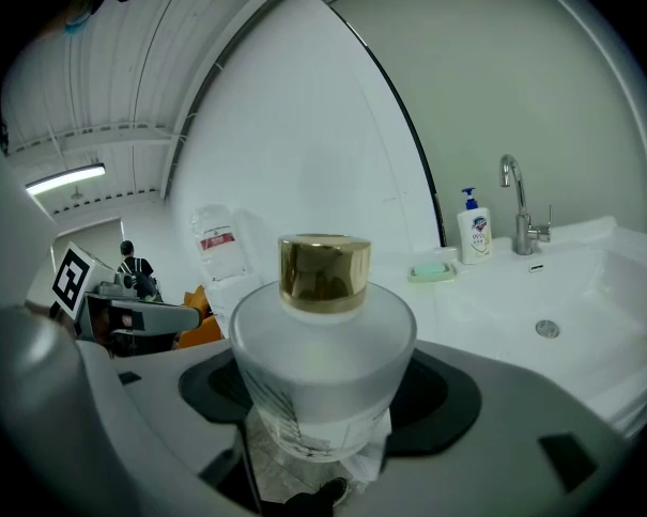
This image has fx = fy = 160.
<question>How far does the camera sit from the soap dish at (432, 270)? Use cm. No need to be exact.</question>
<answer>About 40 centimetres</answer>
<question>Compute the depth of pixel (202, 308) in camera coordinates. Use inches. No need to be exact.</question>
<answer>About 64 inches</answer>
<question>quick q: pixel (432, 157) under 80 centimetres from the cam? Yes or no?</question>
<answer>Yes</answer>
